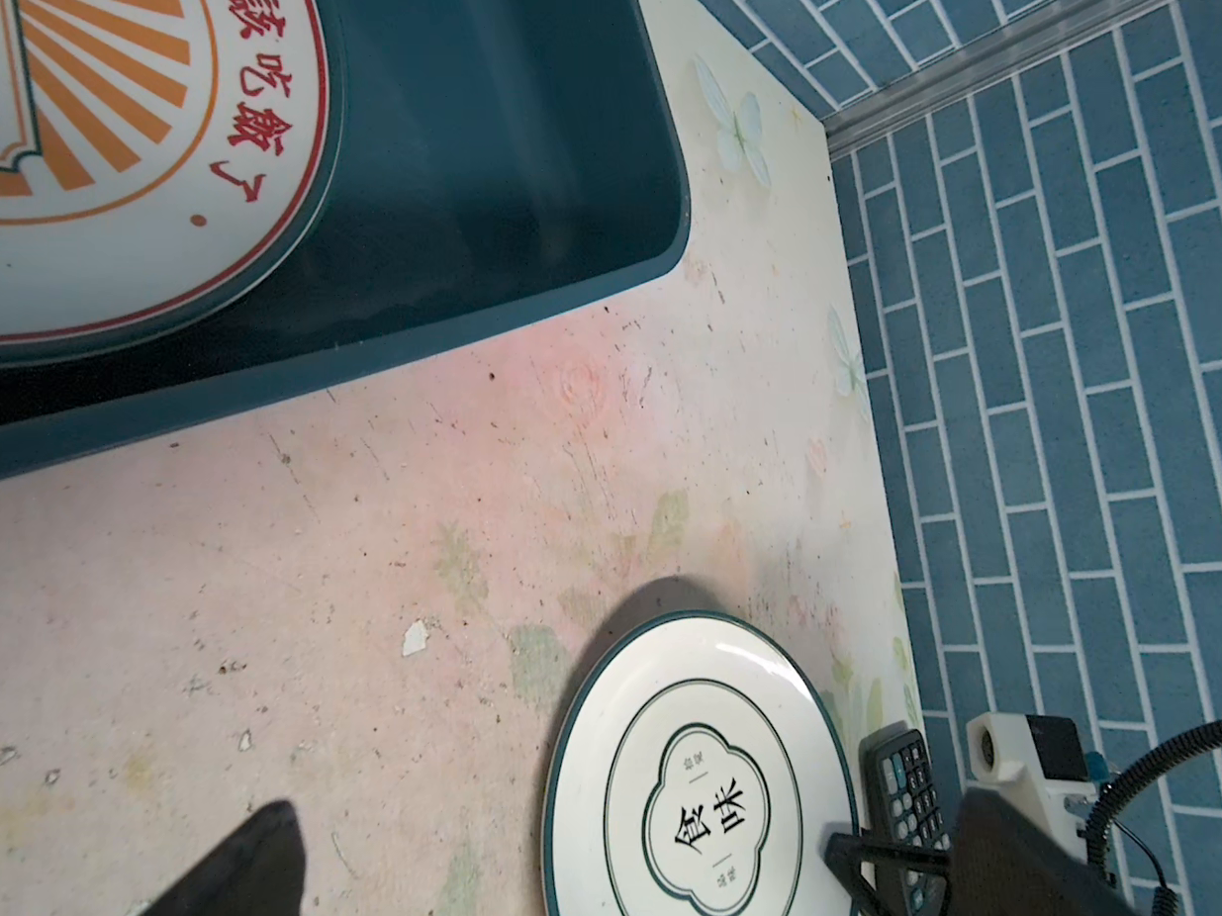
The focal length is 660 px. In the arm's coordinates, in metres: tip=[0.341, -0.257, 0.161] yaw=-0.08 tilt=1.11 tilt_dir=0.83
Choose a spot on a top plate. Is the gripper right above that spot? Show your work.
Top plate: pixel (21, 86)
Going straight down, the gripper lands at: (194, 758)
Error right in the image ≈ -0.072 m
Error up in the image ≈ 0.137 m
Image right, in the arm's axes = (cos(yaw), sin(yaw)) = (cos(-0.08), sin(-0.08)) = (0.997, -0.080)
Image up, in the arm's axes = (-sin(yaw), cos(yaw)) = (0.080, 0.997)
Move = error right * image right + error up * image up = -0.072 * (0.997, -0.080) + 0.137 * (0.080, 0.997) = (-0.061, 0.142) m
New position = tip + move = (0.341, -0.257) + (-0.061, 0.142) = (0.280, -0.115) m
Distance to move = sqrt((-0.061)^2 + 0.142^2) = 0.155 m
Lined up (within 0.02 m)? 0.155 >= 0.02, so no
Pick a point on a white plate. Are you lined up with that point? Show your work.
White plate: pixel (700, 795)
Going straight down, the gripper lands at: (194, 758)
Error right in the image ≈ 0.224 m
Error up in the image ≈ -0.034 m
Image right, in the arm's axes = (cos(yaw), sin(yaw)) = (cos(-0.08), sin(-0.08)) = (0.997, -0.080)
Image up, in the arm's axes = (-sin(yaw), cos(yaw)) = (0.080, 0.997)
Move = error right * image right + error up * image up = 0.224 * (0.997, -0.080) + (-0.034) * (0.080, 0.997) = (0.221, -0.052) m
New position = tip + move = (0.341, -0.257) + (0.221, -0.052) = (0.562, -0.309) m
Distance to move = sqrt(0.221^2 + (-0.052)^2) = 0.227 m
Lined up (within 0.02 m)? 0.227 >= 0.02, so no
